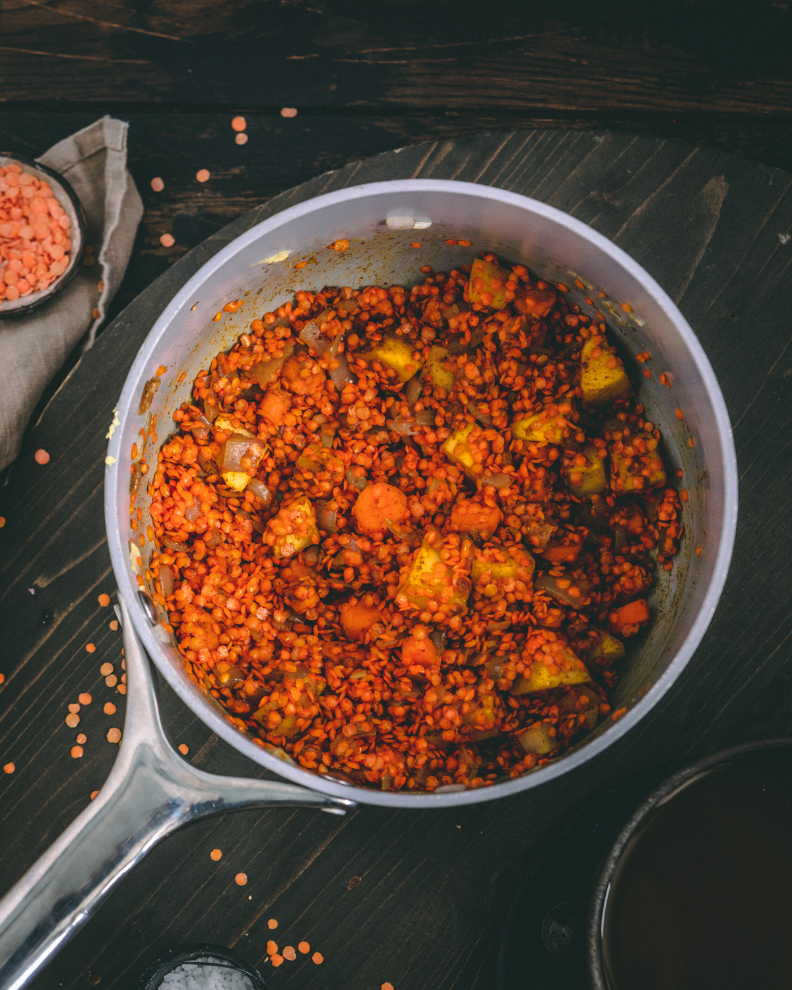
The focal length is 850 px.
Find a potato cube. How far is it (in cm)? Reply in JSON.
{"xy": [552, 669], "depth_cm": 29.6}
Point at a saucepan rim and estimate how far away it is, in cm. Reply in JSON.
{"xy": [575, 754], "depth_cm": 25.2}
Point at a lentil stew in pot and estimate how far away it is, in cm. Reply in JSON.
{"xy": [413, 528], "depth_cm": 31.9}
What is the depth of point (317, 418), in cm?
32.2
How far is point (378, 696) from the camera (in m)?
0.306
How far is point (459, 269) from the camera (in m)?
0.320
